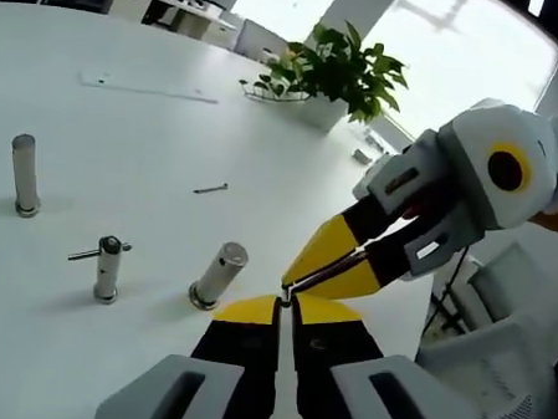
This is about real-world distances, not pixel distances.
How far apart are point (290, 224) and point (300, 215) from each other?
0.036m

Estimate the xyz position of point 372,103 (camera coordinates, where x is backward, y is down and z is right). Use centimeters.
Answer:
(-78.8, -34.7, 31.3)

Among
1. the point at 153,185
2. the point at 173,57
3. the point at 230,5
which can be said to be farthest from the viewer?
the point at 230,5

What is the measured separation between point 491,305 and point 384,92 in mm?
1868

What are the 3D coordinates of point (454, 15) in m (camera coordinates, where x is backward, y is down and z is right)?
(-1.601, -1.828, 1.738)

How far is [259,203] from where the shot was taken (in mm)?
343

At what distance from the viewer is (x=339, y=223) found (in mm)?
136

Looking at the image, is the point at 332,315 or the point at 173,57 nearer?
the point at 332,315

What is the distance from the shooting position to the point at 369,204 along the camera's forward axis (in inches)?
5.47

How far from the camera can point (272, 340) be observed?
80mm

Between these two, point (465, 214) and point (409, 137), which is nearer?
point (465, 214)

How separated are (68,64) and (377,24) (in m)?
2.825

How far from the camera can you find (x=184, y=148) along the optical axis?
331mm

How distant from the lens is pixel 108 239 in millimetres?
120

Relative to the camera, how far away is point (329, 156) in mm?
674

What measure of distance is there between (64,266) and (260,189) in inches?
10.68

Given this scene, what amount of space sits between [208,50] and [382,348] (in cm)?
105.5

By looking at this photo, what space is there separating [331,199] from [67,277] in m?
0.427

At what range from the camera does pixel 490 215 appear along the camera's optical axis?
0.121m

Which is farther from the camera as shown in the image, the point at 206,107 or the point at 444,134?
the point at 206,107

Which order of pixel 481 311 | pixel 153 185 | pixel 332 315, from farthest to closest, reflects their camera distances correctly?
pixel 481 311 > pixel 153 185 > pixel 332 315

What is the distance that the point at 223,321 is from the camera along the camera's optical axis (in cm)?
8.9

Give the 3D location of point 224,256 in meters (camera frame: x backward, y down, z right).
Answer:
(-0.163, 0.030, -0.034)
